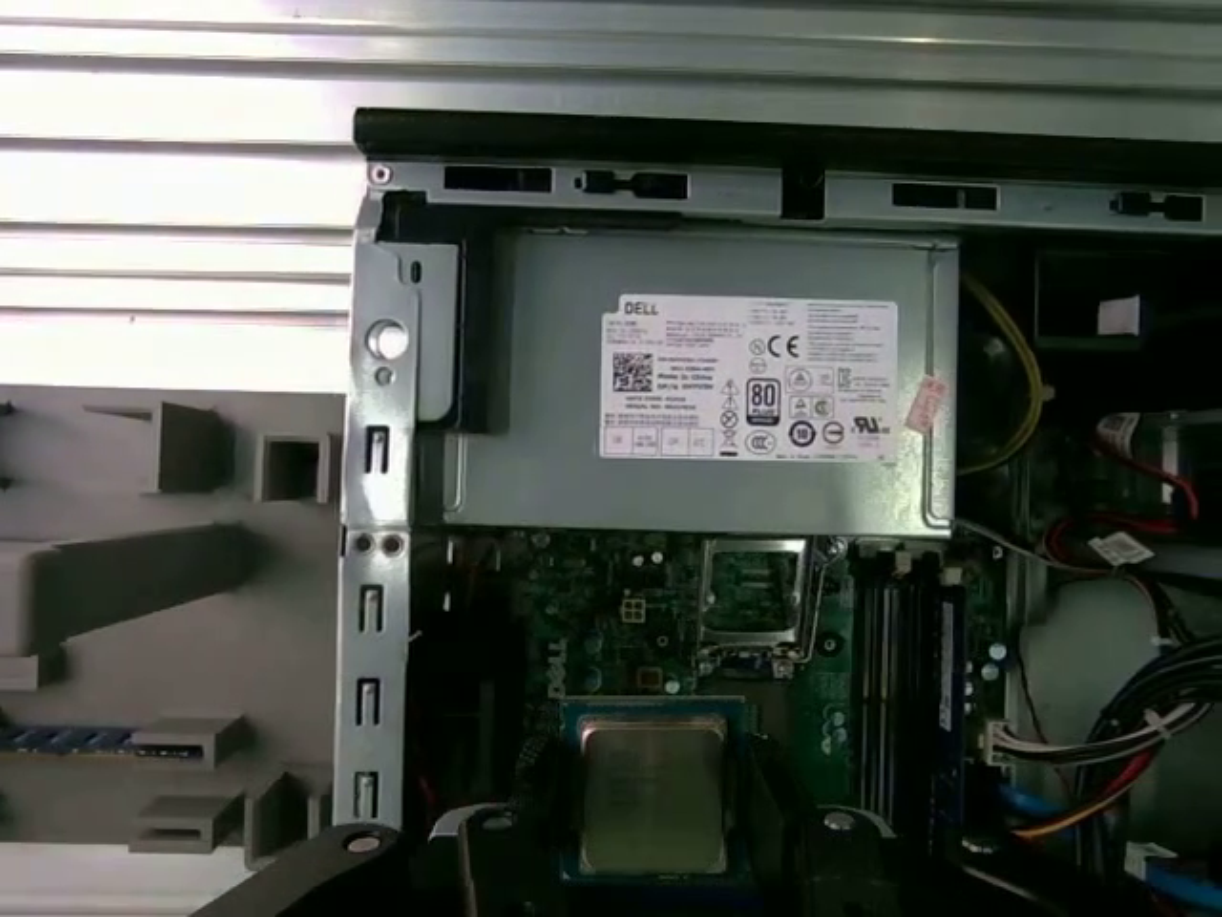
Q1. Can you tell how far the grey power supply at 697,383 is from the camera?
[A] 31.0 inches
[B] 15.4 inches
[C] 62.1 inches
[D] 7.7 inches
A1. [D] 7.7 inches

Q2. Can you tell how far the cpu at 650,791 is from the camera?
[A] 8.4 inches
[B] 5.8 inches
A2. [B] 5.8 inches

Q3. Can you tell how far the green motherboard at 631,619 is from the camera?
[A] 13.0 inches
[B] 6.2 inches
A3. [A] 13.0 inches

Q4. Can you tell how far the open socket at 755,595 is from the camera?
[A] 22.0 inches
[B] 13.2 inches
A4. [B] 13.2 inches

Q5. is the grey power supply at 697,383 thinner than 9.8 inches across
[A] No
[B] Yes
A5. [B] Yes

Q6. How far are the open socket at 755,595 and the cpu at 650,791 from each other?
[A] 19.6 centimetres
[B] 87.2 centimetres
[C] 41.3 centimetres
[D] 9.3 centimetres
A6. [A] 19.6 centimetres

